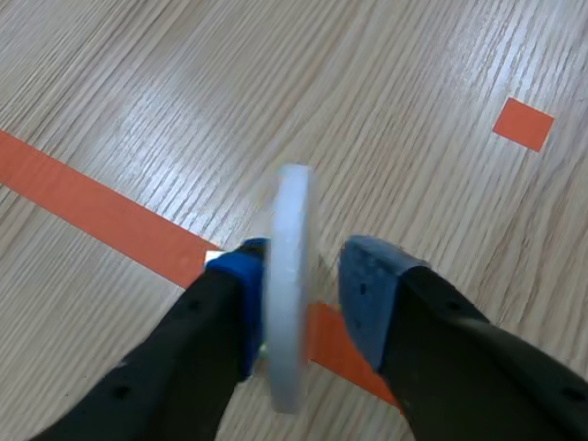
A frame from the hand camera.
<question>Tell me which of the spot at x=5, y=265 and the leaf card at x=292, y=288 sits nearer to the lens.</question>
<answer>The leaf card at x=292, y=288</answer>
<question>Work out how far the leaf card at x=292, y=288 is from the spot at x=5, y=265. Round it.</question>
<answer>~5 inches</answer>
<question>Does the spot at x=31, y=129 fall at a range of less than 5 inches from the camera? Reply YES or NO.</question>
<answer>NO</answer>
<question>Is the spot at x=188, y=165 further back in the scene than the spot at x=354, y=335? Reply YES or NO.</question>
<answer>YES</answer>
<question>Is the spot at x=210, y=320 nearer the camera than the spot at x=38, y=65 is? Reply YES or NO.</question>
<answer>YES</answer>
